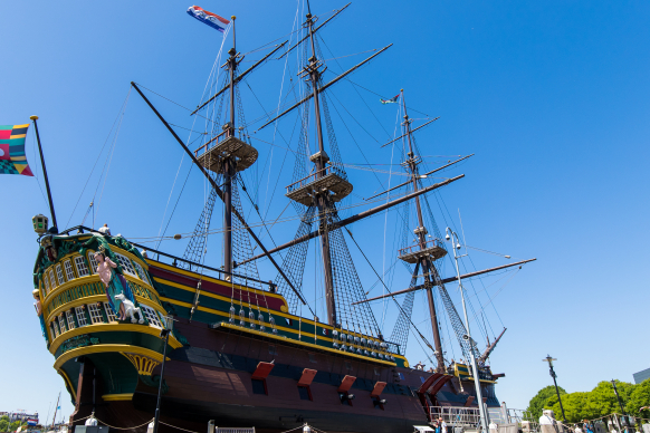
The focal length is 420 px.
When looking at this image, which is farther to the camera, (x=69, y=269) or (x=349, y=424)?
(x=349, y=424)

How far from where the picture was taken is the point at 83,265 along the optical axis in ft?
44.3

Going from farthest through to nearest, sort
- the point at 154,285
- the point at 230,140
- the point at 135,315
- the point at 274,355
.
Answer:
1. the point at 230,140
2. the point at 274,355
3. the point at 154,285
4. the point at 135,315

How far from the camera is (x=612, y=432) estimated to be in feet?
79.4

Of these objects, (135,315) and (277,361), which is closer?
(135,315)

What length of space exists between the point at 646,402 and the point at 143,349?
73.5m

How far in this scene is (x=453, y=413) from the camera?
96.8ft

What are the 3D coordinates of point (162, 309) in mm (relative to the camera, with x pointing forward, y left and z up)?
(14005, 5714, -3286)

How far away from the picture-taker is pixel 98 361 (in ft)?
44.4

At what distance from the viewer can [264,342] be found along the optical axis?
17.6 metres

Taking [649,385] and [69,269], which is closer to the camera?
[69,269]

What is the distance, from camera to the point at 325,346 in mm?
20427

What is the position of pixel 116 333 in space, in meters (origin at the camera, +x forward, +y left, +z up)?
(13.03, 6.90, -3.87)

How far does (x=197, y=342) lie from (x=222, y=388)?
6.44 feet

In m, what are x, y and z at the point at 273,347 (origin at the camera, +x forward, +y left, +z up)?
(18.04, 2.34, -5.78)

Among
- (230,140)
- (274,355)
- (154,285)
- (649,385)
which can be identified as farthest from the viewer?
(649,385)

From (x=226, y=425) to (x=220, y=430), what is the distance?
0.89 m

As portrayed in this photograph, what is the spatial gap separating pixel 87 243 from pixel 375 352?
1666 cm

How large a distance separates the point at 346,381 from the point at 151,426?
11.4 metres

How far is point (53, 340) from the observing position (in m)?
14.5

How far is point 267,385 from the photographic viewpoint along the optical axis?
1689cm

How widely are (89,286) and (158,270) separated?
2.61 meters

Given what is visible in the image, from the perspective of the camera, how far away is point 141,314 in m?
12.9
